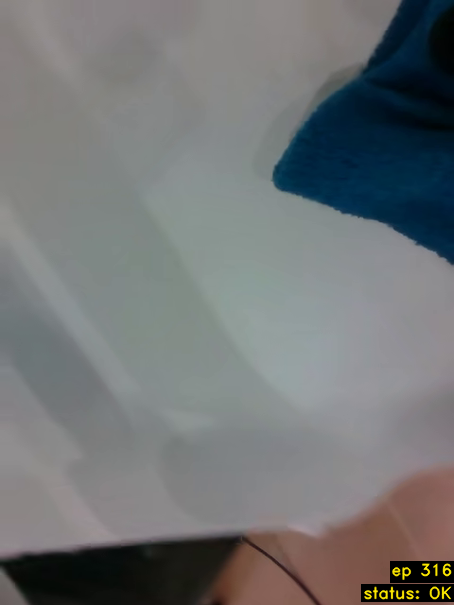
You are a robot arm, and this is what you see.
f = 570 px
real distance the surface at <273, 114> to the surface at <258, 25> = 31 millimeters
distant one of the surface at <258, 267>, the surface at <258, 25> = The surface at <258, 267>
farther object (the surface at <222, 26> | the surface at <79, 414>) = The surface at <79, 414>
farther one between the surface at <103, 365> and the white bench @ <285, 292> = The surface at <103, 365>
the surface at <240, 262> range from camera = 246 millimeters
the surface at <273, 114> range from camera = 216 millimeters
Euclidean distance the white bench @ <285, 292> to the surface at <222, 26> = 106 millimeters
